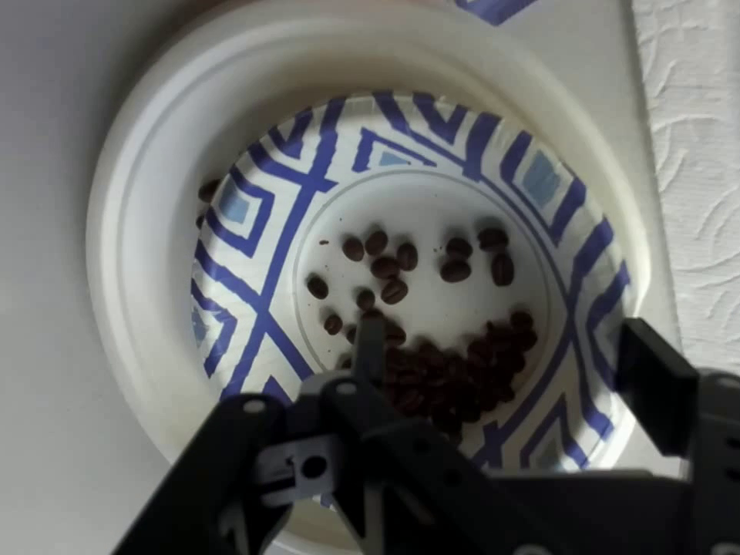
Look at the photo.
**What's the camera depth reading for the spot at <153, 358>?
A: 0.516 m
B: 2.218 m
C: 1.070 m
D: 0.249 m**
D

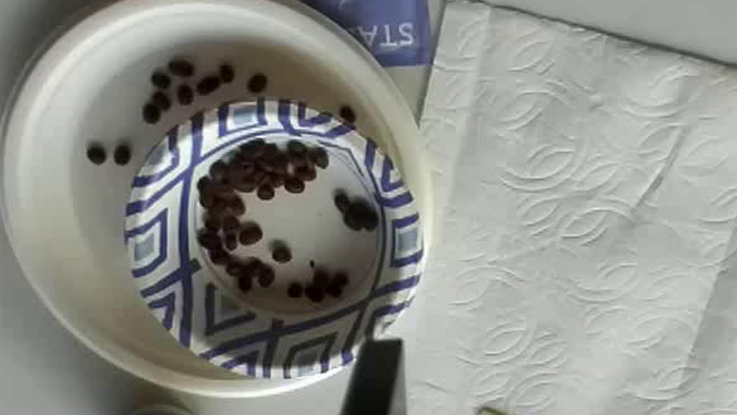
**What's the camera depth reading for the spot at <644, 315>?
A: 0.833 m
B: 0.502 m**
B

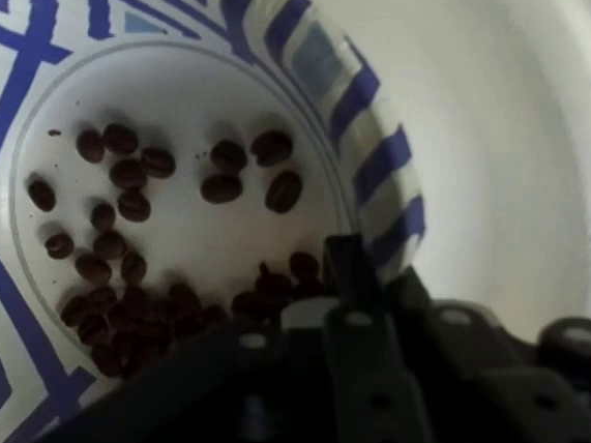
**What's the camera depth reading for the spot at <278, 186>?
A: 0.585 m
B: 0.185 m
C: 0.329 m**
B

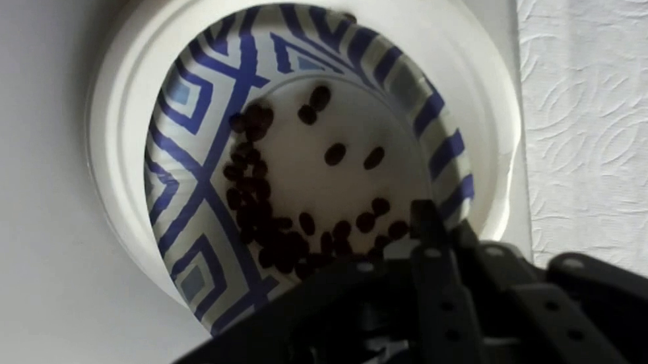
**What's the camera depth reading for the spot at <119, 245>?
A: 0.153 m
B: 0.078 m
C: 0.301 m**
C

